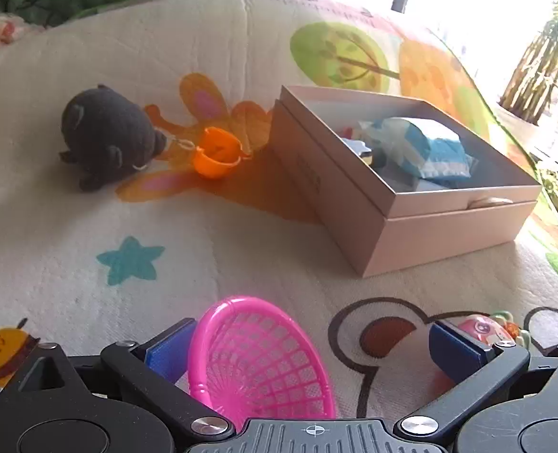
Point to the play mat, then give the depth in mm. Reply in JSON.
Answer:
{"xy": [51, 231], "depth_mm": 227}

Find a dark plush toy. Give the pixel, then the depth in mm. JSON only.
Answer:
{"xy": [108, 136], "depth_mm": 244}

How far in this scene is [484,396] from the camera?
2.53 inches

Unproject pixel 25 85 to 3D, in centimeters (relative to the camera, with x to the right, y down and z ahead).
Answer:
(-26.8, -14.6, 28.1)

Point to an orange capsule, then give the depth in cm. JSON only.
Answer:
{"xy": [218, 152], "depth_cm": 30.7}

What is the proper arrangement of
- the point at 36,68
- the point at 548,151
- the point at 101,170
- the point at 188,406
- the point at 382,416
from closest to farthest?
1. the point at 188,406
2. the point at 382,416
3. the point at 101,170
4. the point at 36,68
5. the point at 548,151

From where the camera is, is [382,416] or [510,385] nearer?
[510,385]

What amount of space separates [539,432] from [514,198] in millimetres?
264

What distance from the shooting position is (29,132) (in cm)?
28.2

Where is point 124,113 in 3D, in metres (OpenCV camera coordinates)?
(-0.124, -0.089, 0.255)

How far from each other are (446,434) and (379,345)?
144 millimetres

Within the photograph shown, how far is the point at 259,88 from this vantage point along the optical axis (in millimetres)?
396

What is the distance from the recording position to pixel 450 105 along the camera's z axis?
21.17 inches

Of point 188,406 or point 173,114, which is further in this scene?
point 173,114

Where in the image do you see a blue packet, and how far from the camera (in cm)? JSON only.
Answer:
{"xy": [428, 150], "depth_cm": 29.3}

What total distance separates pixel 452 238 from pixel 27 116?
40.8cm

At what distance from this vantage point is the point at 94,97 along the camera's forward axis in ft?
0.807

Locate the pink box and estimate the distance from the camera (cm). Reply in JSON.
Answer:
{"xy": [408, 226], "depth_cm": 21.9}

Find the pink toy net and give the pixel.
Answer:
(261,365)

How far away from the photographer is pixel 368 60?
470mm

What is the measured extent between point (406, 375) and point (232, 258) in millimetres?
133

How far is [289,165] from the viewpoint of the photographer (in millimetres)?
327

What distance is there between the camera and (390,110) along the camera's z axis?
1.288 feet
